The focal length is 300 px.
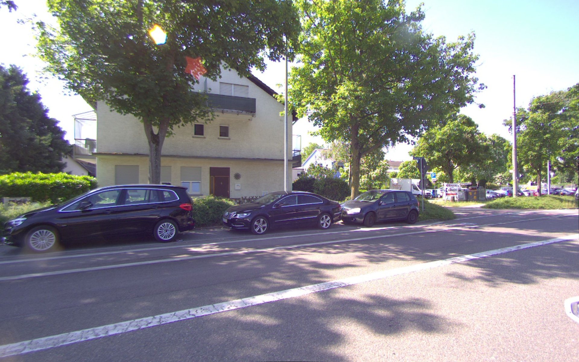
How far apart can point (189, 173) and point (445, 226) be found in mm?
14728

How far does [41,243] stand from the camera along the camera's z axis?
714cm

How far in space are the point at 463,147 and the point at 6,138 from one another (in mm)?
47538

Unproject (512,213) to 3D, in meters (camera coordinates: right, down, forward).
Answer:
(12.41, 1.61, 16.71)

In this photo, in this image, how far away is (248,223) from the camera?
9.83 meters

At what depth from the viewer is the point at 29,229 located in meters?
7.15

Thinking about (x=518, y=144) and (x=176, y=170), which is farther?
(x=518, y=144)

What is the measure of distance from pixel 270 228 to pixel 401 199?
633 cm

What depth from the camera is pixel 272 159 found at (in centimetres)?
1994

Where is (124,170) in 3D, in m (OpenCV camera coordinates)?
(-9.88, -0.73, 17.55)

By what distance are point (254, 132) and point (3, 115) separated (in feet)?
102

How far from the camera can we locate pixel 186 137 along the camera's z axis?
61.6ft

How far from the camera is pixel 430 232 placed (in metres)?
9.84

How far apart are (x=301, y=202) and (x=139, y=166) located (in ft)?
38.8

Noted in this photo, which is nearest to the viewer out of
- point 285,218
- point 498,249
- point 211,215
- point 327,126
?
point 498,249

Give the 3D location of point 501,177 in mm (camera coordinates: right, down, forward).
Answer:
(42603, -1146, 60251)

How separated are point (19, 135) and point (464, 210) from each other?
41133 millimetres

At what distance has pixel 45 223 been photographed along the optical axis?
7.19m

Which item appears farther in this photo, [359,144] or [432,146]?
[432,146]

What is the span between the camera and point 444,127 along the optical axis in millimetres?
28899

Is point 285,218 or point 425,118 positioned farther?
point 425,118

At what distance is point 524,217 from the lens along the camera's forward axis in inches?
555

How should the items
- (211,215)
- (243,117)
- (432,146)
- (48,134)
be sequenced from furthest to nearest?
1. (48,134)
2. (432,146)
3. (243,117)
4. (211,215)
